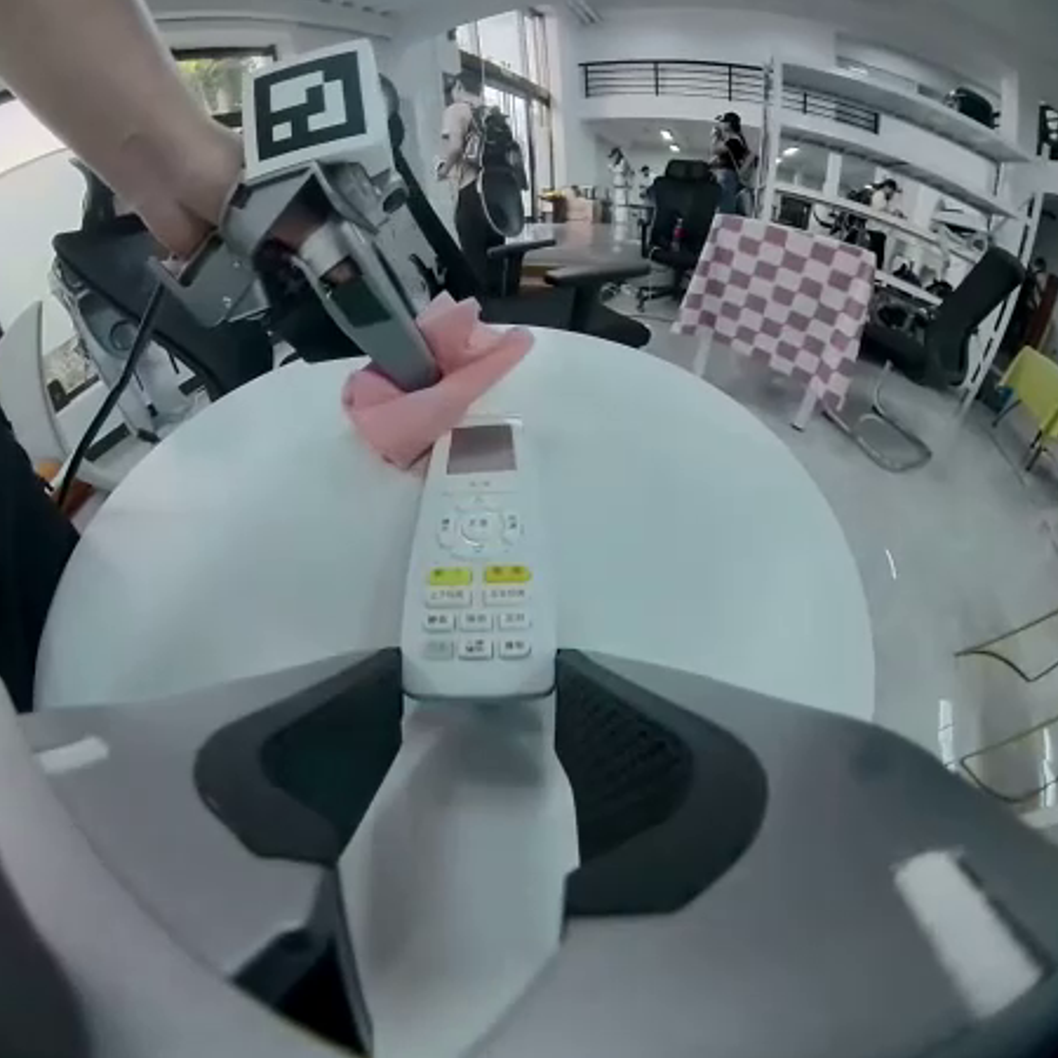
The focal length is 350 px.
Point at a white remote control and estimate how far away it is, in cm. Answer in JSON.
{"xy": [478, 605], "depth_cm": 12.3}
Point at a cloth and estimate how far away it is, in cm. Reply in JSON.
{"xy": [396, 422], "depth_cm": 19.7}
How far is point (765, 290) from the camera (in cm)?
103.0
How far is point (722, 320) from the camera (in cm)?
122.2
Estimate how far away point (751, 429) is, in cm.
20.8
